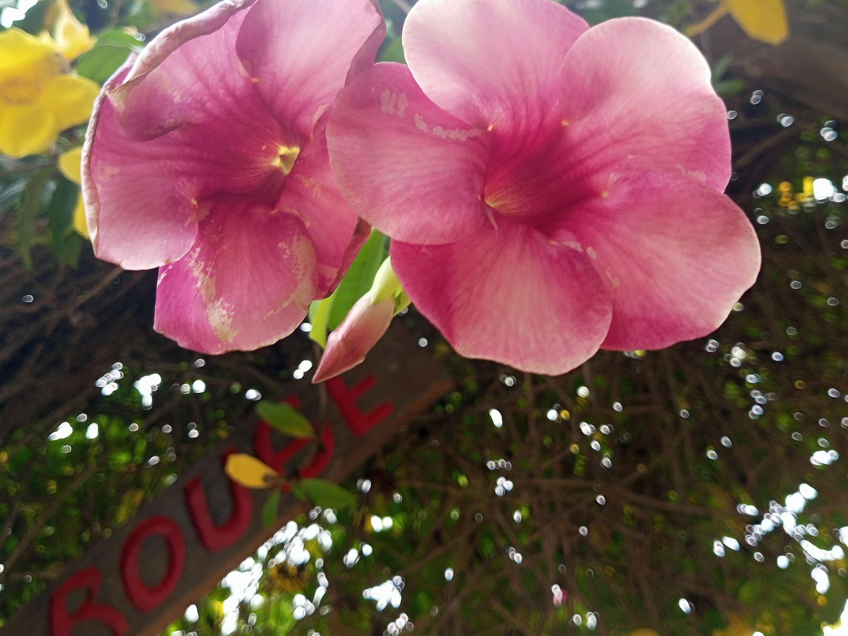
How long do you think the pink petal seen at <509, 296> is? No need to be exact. 5 cm
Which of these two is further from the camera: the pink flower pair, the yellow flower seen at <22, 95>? the yellow flower
